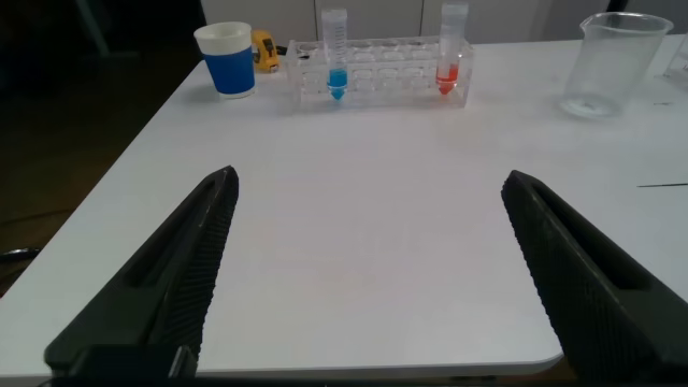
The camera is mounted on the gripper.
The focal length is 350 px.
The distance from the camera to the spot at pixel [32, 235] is 138 cm.
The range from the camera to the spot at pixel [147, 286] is 7 cm.
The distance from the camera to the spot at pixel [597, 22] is 41 cm.
